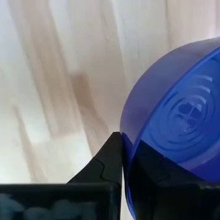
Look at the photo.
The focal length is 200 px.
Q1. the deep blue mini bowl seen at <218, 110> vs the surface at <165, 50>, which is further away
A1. Out of the deep blue mini bowl seen at <218, 110> and the surface at <165, 50>, the one further from the camera is the surface at <165, 50>.

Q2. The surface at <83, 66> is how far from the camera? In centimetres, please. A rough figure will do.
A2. The surface at <83, 66> has a depth from the camera of 15 centimetres.

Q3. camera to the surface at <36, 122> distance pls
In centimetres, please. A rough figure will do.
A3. The distance between the lens and the surface at <36, 122> is 15 centimetres.

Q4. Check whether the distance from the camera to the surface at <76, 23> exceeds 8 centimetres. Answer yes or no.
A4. Yes.

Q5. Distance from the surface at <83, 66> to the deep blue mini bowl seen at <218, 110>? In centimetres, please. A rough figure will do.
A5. Going straight from the deep blue mini bowl seen at <218, 110> to the surface at <83, 66> covers 10 centimetres.

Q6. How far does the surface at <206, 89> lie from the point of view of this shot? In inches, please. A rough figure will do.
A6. The estimated depth of the surface at <206, 89> from the camera is 5 inches.

